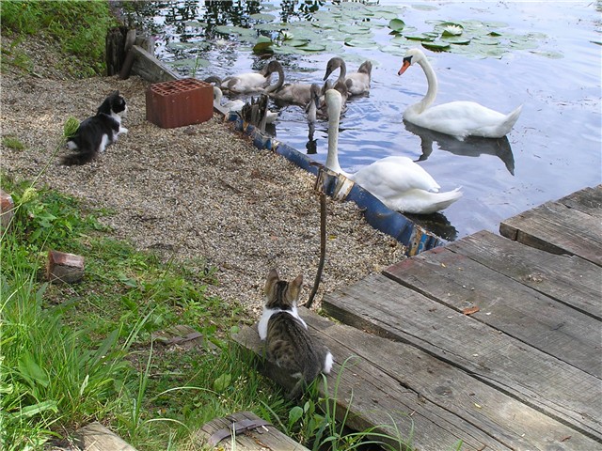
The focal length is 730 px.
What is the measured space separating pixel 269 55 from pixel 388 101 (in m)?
2.48

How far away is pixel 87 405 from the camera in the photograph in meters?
2.35

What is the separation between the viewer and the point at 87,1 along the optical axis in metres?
11.2

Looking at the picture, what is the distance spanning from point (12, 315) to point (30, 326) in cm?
19

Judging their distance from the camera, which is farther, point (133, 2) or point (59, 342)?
point (133, 2)

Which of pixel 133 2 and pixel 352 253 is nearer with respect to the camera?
pixel 352 253

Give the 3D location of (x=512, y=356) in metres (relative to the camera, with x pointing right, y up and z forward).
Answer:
(0.84, -0.52, 2.92)

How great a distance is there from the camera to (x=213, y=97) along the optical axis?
333 inches

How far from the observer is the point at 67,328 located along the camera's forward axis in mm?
3045

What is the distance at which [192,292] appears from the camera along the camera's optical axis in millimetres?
4523

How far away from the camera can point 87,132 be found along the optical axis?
21.5 feet

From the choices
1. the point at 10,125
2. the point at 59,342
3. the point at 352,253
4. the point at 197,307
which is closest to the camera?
the point at 59,342

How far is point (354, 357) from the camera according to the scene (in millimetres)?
2924

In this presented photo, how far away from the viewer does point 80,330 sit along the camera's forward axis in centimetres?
302

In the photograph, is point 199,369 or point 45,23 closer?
point 199,369

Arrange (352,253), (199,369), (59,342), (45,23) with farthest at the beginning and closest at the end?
(45,23) > (352,253) > (199,369) > (59,342)

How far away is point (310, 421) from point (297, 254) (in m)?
2.80

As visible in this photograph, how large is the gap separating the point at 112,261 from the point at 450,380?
8.53 ft

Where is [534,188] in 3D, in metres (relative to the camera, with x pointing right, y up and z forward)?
(2.61, 0.41, 8.16)

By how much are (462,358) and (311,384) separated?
61 centimetres

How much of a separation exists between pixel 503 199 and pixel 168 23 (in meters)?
7.67

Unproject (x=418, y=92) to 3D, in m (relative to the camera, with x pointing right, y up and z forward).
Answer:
(1.76, 2.00, 10.97)

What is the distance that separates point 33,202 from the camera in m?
4.69
